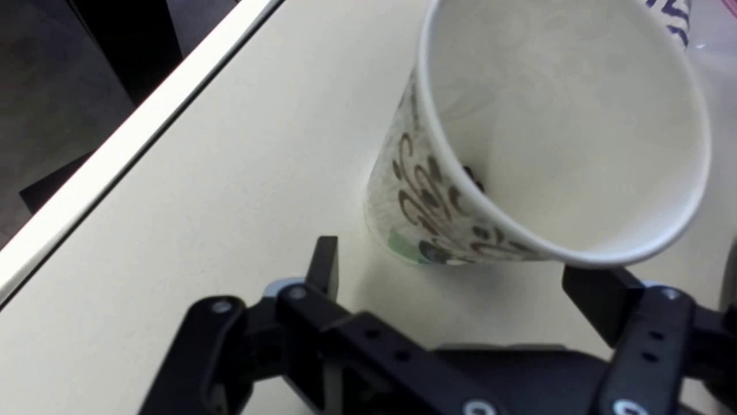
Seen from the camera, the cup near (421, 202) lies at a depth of 123 millimeters.
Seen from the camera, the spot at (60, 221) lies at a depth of 178 millimeters.
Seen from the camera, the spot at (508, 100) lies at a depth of 170 millimeters.
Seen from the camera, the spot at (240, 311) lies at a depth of 105 millimeters.
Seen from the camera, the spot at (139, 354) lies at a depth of 170 millimeters.
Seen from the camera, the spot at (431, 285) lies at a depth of 207 millimeters.
